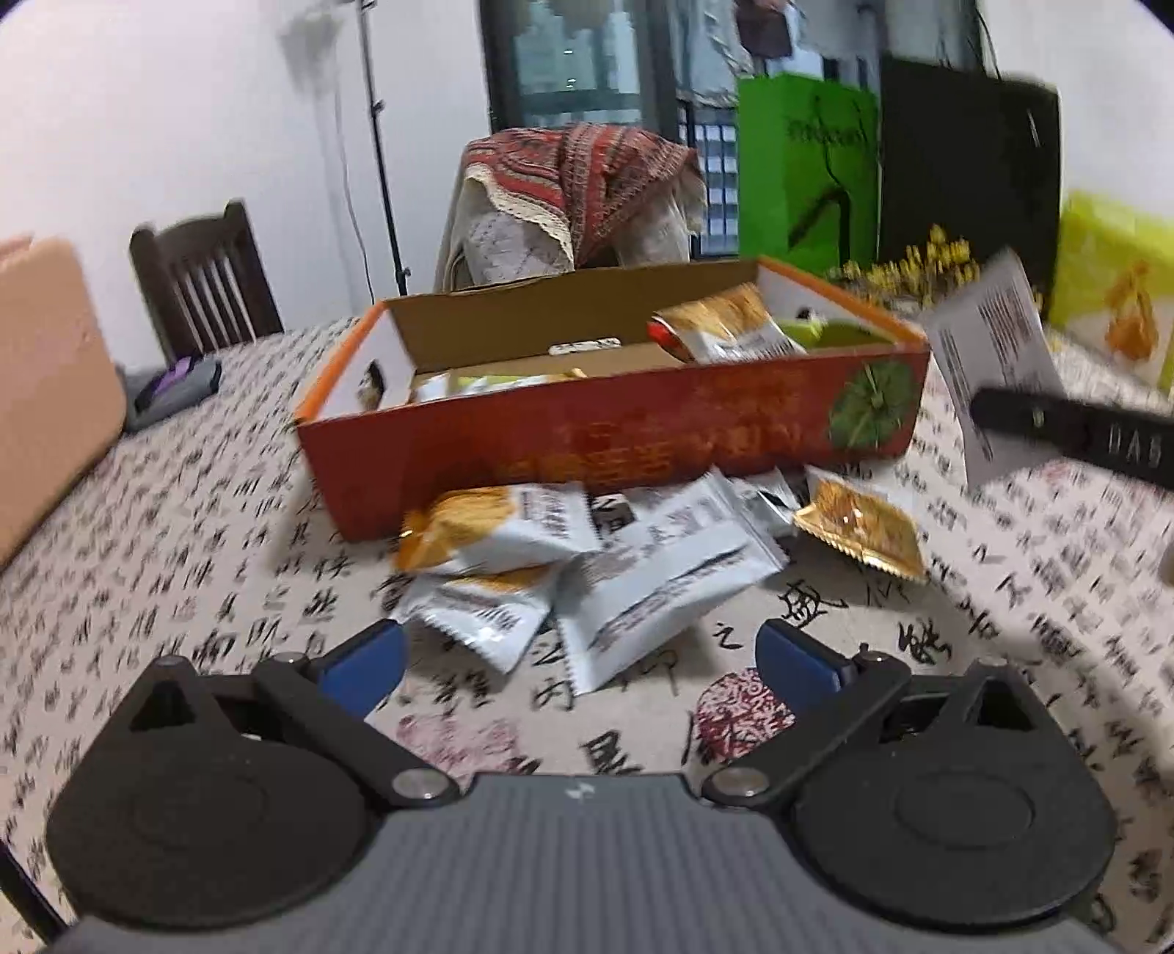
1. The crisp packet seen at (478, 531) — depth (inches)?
Roughly 8.1 inches.
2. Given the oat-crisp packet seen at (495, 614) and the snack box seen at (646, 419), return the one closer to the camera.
The oat-crisp packet, by the look of it.
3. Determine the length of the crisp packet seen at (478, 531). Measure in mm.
Around 79 millimeters long.
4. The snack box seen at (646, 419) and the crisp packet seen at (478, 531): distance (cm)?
9.2 centimeters or so.
